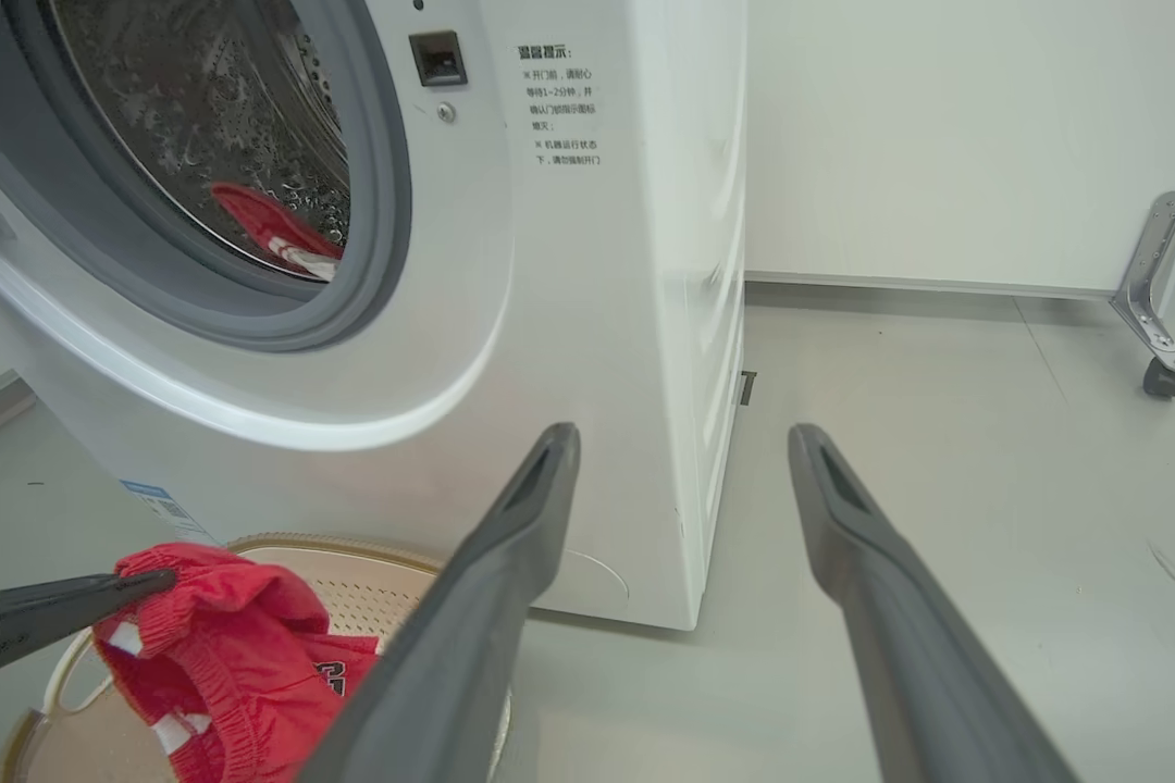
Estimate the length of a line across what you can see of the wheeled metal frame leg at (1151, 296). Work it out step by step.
Actual size ≈ 22.7 cm
Edge pixels: (1145, 221), (1161, 396)
Size in the image = √((1161 - 1145)² + (396 - 221)²) = 176 px
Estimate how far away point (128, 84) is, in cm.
37.7
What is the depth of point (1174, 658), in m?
0.42
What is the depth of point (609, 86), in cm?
19.2
